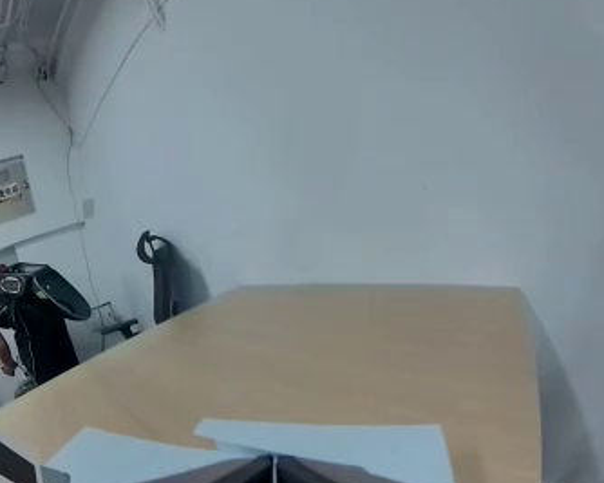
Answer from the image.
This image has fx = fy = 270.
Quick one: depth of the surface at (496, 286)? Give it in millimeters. ~636 mm
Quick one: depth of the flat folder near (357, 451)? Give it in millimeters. ~187 mm
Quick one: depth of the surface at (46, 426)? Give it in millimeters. ~331 mm
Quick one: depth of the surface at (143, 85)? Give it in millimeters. ~1318 mm
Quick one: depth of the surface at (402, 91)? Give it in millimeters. ~692 mm
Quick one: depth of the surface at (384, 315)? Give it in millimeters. ~608 mm
